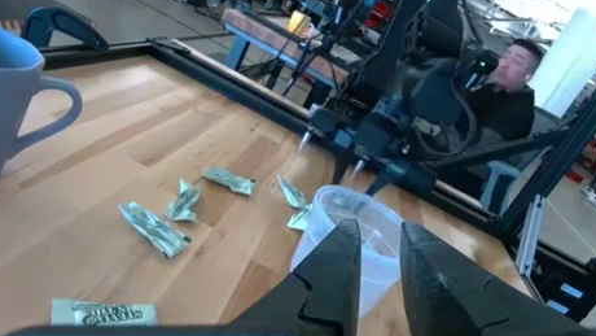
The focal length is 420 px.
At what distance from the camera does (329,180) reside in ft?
2.091

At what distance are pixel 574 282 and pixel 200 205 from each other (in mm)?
767

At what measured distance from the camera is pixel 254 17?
184.7 cm

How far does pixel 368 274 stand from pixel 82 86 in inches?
16.97

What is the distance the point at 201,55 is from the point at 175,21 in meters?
4.294

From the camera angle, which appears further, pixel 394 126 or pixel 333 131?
pixel 333 131

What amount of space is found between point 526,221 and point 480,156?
149mm

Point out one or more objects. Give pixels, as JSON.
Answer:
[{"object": "person", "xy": [518, 64]}]

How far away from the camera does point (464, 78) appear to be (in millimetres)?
492

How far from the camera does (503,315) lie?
60mm

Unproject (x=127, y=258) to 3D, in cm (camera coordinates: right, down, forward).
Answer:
(-12.6, 6.8, 32.9)

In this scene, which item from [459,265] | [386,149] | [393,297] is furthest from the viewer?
[386,149]

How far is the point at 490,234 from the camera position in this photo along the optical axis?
30.27 inches

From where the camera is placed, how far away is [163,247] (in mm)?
351

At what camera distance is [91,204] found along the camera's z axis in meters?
0.366

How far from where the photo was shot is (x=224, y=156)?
553 millimetres

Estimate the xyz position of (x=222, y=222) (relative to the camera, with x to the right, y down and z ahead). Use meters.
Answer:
(-0.073, 0.053, 0.421)

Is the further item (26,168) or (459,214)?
(459,214)
